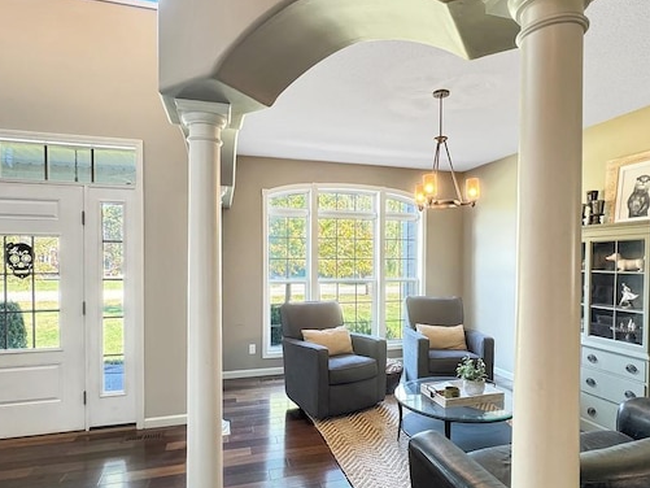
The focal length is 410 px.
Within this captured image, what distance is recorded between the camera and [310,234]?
213 inches

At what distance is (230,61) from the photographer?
1.27 meters

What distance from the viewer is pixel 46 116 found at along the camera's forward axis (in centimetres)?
337

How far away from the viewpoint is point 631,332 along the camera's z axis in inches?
122

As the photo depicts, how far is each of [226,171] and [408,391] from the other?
7.51ft

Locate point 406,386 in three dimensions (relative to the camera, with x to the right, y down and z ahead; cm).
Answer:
(71, 123, 344)

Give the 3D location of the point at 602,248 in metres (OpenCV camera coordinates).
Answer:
(2.38, 0.04, 3.40)

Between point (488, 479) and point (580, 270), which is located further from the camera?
point (488, 479)

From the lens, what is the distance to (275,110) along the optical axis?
365 centimetres

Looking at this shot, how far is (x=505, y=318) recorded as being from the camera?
501cm

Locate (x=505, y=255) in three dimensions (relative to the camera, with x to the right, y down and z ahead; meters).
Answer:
(2.26, 0.15, 5.02)

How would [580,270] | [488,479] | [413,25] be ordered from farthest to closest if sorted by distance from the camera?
[488,479]
[413,25]
[580,270]

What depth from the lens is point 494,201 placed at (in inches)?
206

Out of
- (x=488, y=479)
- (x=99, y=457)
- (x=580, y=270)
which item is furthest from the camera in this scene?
(x=99, y=457)

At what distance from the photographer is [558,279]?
2.76 ft

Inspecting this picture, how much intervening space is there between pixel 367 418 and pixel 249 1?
3365mm

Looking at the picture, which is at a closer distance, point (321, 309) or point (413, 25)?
point (413, 25)

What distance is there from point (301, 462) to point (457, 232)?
4.11 meters

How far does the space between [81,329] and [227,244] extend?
1.94 metres

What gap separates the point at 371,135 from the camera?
14.2ft

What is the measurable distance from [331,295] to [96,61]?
3558mm

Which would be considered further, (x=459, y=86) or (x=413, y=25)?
(x=459, y=86)

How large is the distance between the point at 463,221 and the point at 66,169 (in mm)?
4809
